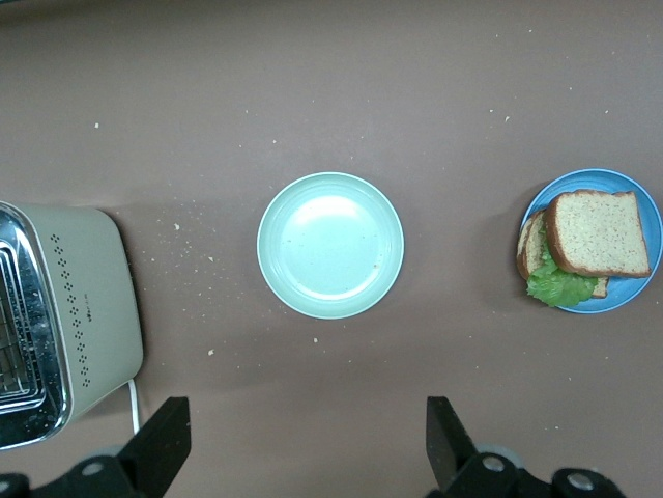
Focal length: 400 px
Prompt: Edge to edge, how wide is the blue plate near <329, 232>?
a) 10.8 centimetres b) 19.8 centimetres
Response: b

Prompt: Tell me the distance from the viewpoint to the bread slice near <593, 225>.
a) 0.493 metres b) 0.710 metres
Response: a

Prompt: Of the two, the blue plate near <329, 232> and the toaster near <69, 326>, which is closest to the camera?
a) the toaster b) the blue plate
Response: a

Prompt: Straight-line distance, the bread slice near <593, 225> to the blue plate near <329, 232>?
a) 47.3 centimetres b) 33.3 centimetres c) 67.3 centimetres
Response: b

